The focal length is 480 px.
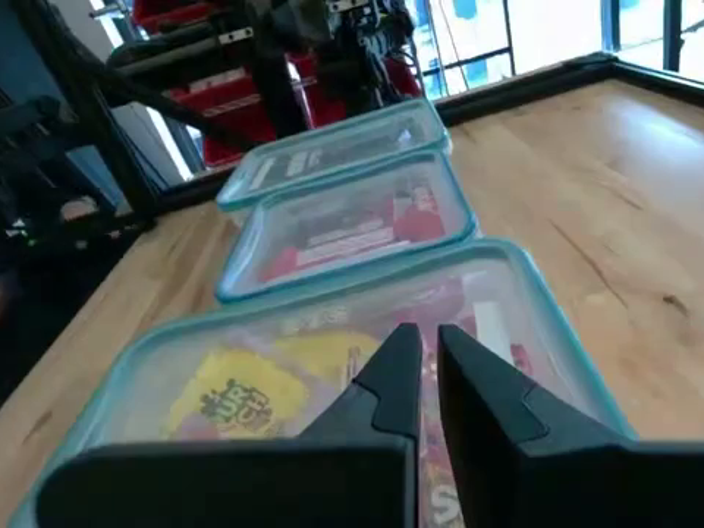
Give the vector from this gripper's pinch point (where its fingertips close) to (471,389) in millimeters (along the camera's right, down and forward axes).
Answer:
(-2, 0, -36)

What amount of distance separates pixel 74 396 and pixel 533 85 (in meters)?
0.685

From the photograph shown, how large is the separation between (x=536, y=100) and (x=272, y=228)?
0.499 m

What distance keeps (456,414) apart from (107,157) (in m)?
0.743

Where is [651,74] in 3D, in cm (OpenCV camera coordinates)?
(38.2, -24.2, 56.9)

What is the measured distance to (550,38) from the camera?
3.215m

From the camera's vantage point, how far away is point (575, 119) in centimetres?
54.8

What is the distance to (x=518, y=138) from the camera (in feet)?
1.817

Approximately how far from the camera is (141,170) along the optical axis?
73.5 cm

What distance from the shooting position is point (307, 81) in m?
0.702

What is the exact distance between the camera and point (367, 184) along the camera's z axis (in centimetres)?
41.6

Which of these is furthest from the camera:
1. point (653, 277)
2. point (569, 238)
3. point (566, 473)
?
point (569, 238)

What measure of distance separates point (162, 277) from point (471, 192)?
0.350m

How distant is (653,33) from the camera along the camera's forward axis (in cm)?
305.8

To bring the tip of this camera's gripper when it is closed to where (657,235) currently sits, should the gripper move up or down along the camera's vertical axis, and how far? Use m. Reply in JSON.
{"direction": "up", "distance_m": 0.040}

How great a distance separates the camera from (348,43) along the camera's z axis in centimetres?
63.5

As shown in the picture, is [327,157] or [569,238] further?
[327,157]

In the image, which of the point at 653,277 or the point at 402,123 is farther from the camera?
the point at 402,123

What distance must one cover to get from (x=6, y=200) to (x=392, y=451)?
1.016m

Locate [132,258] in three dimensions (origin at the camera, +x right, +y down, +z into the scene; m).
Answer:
(-0.281, -0.007, 0.638)

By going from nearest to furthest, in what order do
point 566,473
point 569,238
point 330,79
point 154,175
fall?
point 566,473 < point 569,238 < point 330,79 < point 154,175

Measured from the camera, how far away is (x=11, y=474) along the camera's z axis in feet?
1.102

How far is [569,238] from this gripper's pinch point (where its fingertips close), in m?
0.288

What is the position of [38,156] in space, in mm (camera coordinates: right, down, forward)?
(-553, -191, 889)

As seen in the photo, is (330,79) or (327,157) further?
(330,79)

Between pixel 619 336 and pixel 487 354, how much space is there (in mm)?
217

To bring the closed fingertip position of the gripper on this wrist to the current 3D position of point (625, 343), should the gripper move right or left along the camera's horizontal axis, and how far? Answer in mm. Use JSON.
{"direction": "right", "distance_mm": 134}
